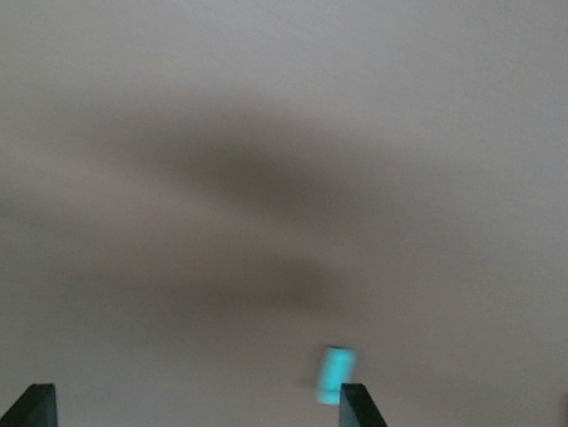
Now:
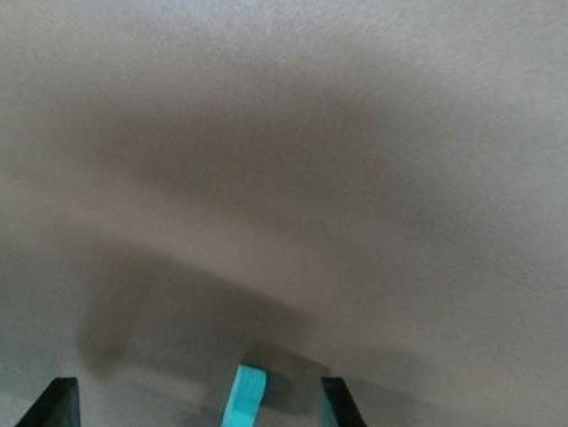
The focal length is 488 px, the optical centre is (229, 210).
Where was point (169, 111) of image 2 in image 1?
[300, 220]
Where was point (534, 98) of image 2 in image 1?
[476, 205]
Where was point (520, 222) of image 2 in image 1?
[477, 263]
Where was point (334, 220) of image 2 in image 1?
[383, 268]
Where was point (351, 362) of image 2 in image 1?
[396, 342]
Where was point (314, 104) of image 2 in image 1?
[371, 214]
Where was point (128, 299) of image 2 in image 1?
[276, 315]
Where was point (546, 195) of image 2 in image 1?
[488, 249]
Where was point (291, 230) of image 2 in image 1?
[361, 274]
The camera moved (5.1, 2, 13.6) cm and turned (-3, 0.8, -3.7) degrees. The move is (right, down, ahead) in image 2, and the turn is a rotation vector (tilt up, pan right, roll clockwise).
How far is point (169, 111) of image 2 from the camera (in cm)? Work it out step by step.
Match in image 1: (300, 220)
Lens distortion: small
Corrected for the turn = (300, 220) rotated by (3, -0.8, 3.7) degrees = (293, 199)
Disparity in x = 293 - 169 = 124 px
Pixels from centre = 293 - 229 = 64 px
Depth = (focal length * move right - pixels from centre * move ahead) / disparity = (488 * 5.1 - 64 * 13.6) / 124 = (2488.8 - 870.4) / 124 = 1618.4 / 124 = 13.1 cm
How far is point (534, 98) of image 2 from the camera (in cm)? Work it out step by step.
Match in image 1: (476, 205)
Lens distortion: small
Corrected for the turn = (476, 205) rotated by (3, -0.8, 3.7) degrees = (468, 195)
Disparity in y = 195 - 98 = 97 px
Pixels from centre = 195 - 210 = -15 px
Depth = (focal length * move down - pixels from centre * move ahead) / disparity = (488 * 2 - (-15) * 13.6) / 97 = (976 - (-204)) / 97 = 1180 / 97 = 12.2 cm
